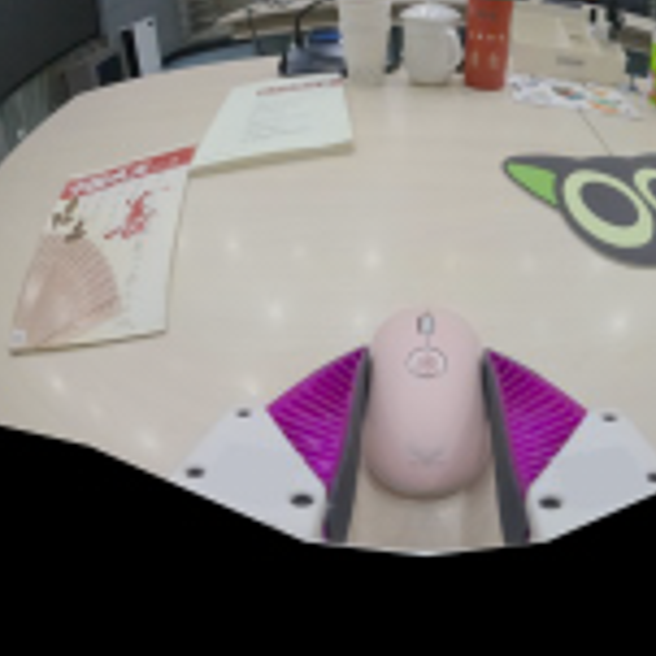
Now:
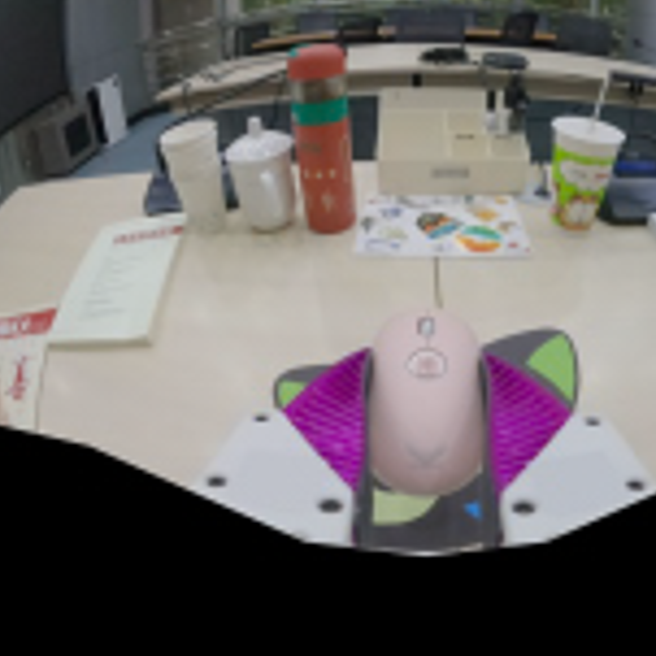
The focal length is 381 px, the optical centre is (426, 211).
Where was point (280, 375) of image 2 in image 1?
[504, 160]
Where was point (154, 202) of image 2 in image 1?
[293, 66]
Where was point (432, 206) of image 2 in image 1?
[558, 83]
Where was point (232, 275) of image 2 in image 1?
[415, 108]
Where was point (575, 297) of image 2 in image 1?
out of view
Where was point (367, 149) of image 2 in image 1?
hidden
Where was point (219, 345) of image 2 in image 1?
[431, 146]
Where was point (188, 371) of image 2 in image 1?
[408, 163]
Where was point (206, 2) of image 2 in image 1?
out of view
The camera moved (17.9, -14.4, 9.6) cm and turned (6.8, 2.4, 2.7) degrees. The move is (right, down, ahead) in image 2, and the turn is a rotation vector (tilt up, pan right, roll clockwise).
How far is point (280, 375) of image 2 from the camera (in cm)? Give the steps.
Same point in image 1: (504, 160)
Lens distortion: too large to triangulate
Estimated depth: about 27.9 cm
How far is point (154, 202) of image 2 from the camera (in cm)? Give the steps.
Same point in image 1: (293, 66)
Lens distortion: too large to triangulate
Estimated depth: about 48.8 cm
